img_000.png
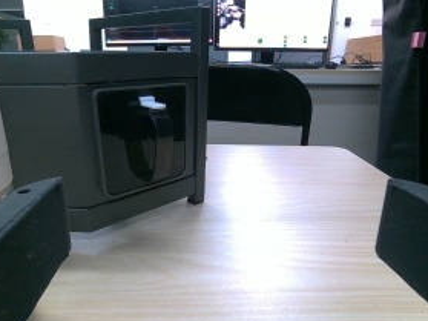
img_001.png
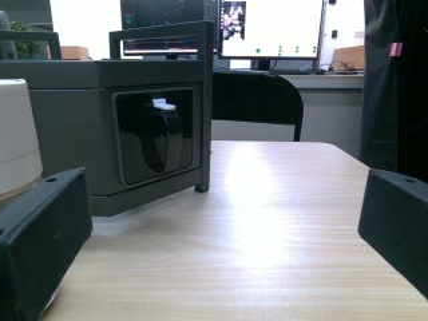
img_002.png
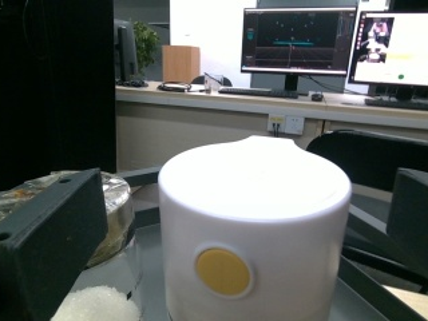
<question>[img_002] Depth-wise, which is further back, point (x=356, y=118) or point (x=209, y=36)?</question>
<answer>point (x=209, y=36)</answer>
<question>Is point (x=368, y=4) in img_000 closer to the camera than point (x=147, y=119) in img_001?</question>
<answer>no</answer>
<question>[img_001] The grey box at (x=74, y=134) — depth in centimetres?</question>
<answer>18.9 cm</answer>
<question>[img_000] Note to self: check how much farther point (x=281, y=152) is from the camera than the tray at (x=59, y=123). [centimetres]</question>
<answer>28.0 cm</answer>
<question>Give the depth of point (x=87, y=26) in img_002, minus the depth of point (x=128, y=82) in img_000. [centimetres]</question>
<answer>109.6 cm</answer>
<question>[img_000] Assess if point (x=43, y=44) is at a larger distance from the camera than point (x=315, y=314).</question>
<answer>yes</answer>
